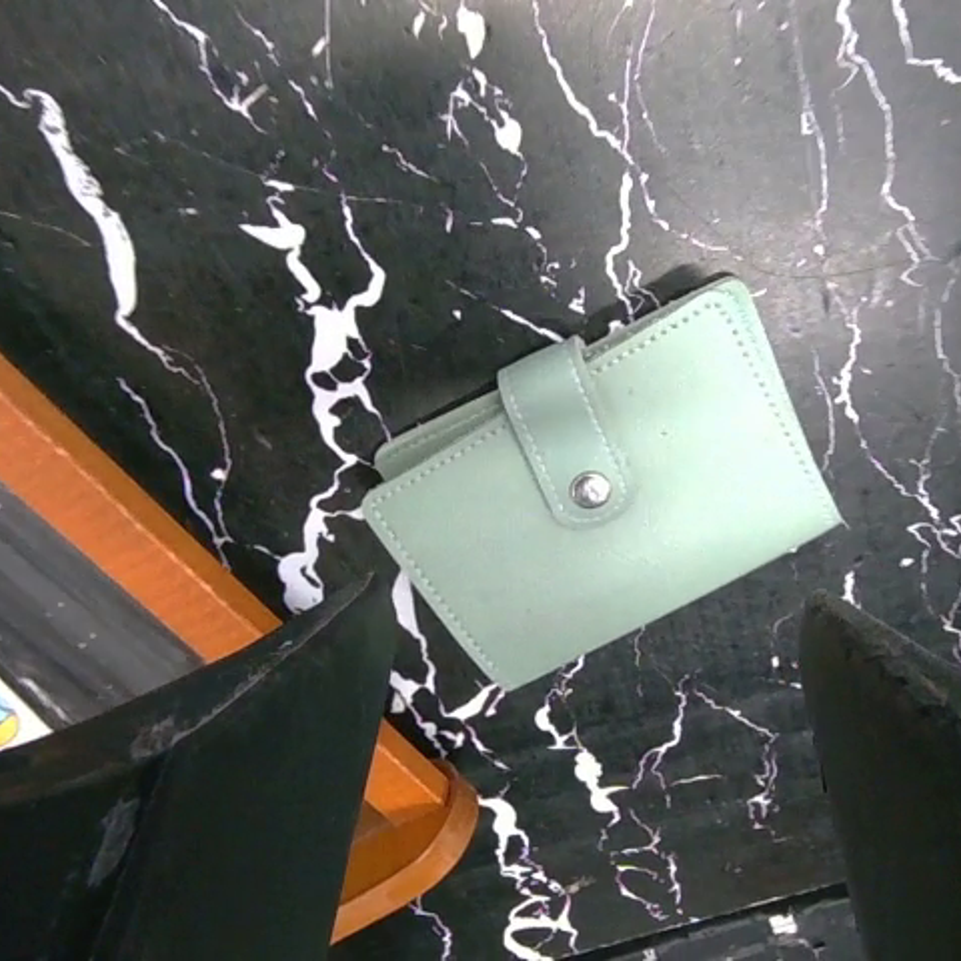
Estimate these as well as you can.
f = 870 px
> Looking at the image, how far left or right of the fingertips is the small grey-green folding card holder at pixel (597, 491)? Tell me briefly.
Should be 0.1 cm right.
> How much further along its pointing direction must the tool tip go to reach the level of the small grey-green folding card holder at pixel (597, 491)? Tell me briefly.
The small grey-green folding card holder at pixel (597, 491): 5.5 cm.
